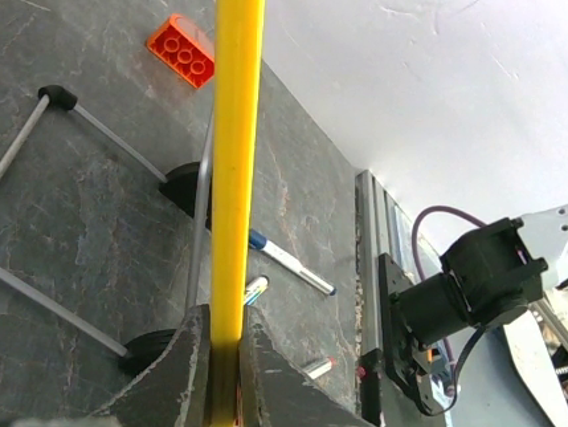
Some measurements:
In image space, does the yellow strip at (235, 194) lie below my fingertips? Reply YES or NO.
NO.

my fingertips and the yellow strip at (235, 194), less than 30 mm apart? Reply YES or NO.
NO.

